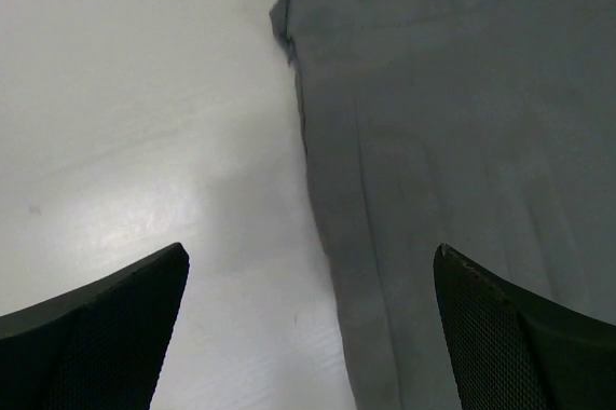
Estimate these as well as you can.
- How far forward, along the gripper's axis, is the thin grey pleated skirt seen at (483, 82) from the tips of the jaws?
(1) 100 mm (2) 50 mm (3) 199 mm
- 3
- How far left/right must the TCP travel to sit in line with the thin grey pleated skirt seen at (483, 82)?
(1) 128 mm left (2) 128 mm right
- 2
